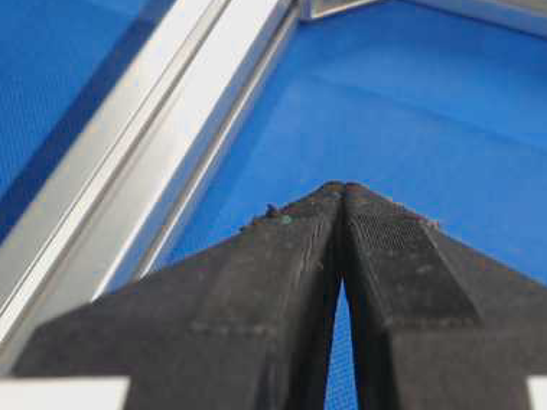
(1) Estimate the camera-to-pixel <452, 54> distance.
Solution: 12.0 inches
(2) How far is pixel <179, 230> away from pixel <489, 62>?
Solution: 4.8 inches
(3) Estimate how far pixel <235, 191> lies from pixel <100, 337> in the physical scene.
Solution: 7.5 inches
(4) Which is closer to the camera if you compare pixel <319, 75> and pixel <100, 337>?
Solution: pixel <100, 337>
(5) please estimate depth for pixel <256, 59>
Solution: 11.2 inches
